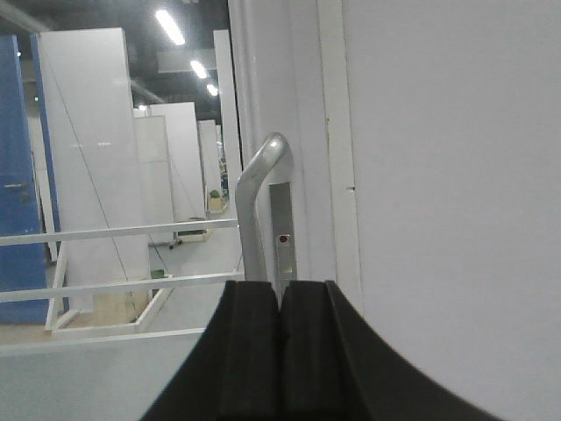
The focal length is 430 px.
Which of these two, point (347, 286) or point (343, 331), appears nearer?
point (343, 331)

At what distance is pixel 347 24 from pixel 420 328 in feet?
1.243

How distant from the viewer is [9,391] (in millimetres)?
541

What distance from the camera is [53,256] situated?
0.542 metres

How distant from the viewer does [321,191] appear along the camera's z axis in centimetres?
51.9

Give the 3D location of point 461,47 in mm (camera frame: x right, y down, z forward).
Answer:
(208, -171, 509)

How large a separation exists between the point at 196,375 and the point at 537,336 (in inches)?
24.17

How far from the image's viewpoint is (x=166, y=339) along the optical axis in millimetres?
535

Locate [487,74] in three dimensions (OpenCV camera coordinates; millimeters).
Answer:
(241, -141, 515)

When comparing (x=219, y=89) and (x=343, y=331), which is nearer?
(x=343, y=331)

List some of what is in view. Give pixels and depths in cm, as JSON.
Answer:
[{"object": "plain white wall", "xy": [457, 175], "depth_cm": 52.9}]

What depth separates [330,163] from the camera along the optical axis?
20.56 inches

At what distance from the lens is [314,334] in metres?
0.096

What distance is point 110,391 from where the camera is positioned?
0.552 m

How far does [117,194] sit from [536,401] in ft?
1.969

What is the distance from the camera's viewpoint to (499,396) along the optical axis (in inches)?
22.99

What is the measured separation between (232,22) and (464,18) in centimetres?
27.2
